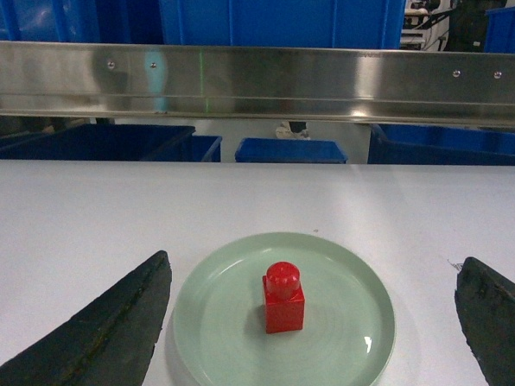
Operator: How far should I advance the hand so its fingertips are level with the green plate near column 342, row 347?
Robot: Around 9.8 cm
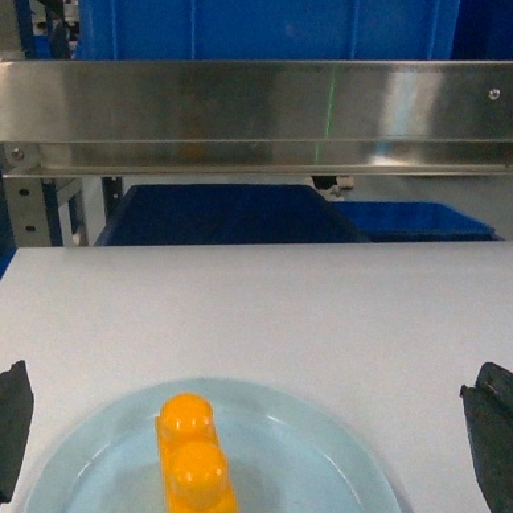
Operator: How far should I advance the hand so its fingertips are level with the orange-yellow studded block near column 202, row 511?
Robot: Around 7.4 cm
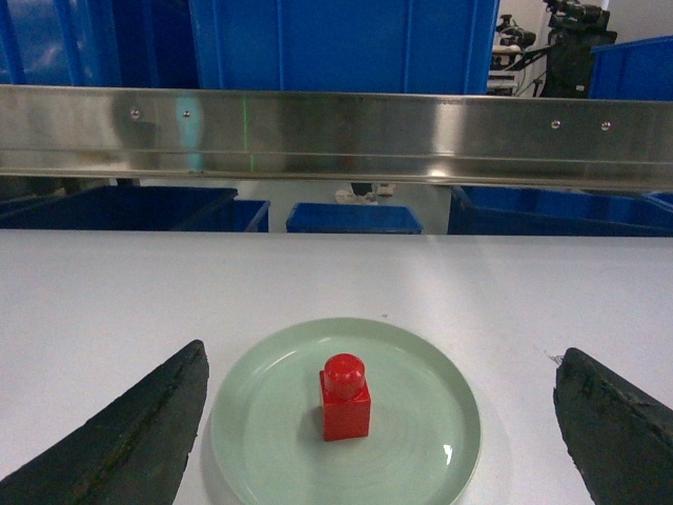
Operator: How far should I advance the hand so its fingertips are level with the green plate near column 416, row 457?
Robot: Around 9.9 cm
